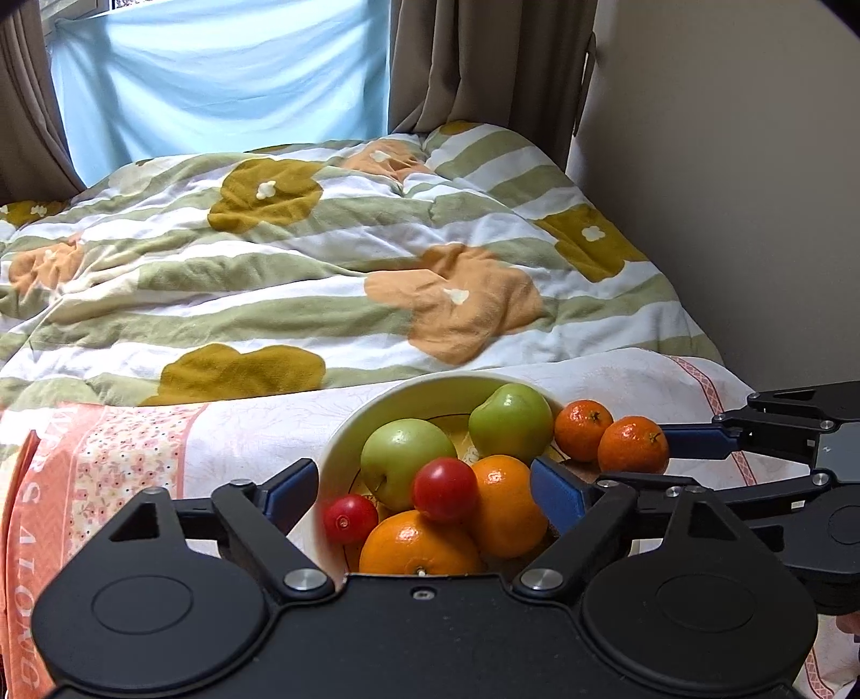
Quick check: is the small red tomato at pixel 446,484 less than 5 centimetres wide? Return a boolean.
True
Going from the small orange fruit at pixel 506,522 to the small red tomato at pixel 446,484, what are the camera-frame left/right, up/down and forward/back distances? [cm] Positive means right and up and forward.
(-3.2, +2.5, -1.1)
